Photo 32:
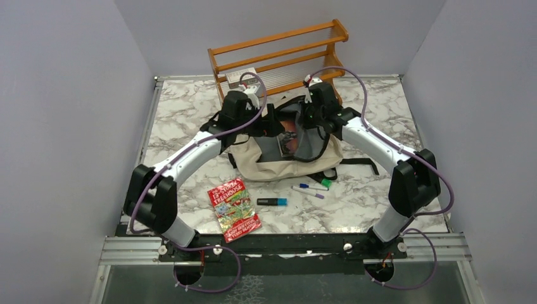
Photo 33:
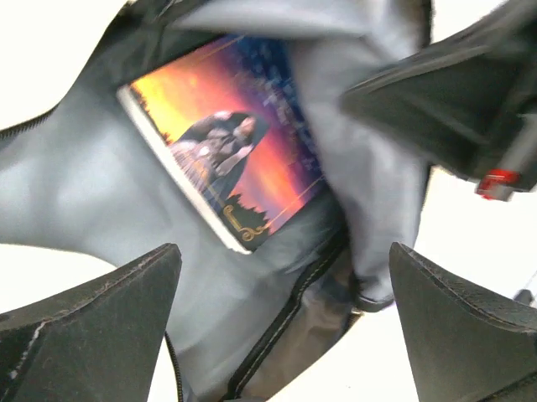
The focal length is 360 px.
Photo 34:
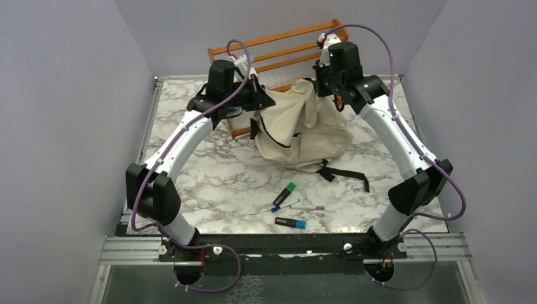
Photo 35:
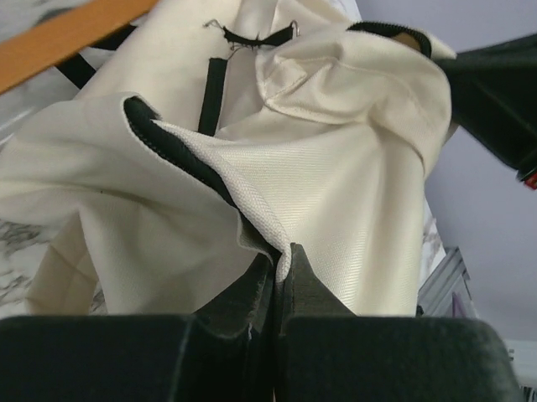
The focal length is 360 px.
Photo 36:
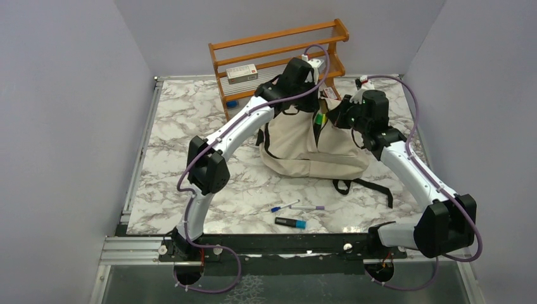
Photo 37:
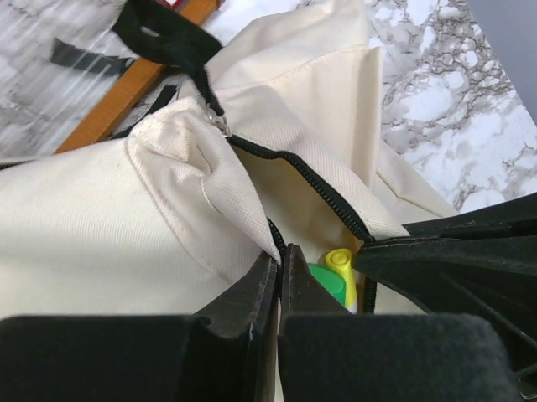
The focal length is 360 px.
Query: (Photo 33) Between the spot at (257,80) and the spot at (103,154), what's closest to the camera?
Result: the spot at (103,154)
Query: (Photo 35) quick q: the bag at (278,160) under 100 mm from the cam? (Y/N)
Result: N
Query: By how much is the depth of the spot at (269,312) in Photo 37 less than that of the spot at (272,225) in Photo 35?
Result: 47 mm
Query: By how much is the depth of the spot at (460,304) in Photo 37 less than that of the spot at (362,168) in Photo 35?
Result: 51 mm
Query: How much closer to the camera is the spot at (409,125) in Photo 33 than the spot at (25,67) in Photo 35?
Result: 28 mm
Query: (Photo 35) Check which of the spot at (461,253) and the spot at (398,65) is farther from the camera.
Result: the spot at (461,253)
